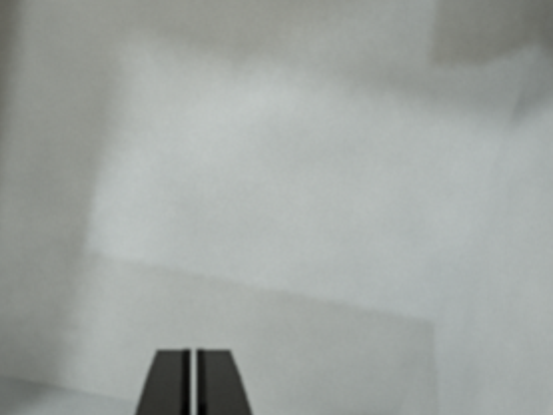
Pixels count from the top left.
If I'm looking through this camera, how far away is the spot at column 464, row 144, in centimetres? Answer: About 22.2 cm from the camera.
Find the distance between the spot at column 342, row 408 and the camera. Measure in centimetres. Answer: Maybe 25.3 cm.
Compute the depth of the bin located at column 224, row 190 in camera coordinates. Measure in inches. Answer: Approximately 8.7 in.
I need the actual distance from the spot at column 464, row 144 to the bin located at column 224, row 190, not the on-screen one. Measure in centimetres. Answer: approx 7.0 cm
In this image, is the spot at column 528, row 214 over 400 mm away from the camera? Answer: no
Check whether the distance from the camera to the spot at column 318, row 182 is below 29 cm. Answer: yes
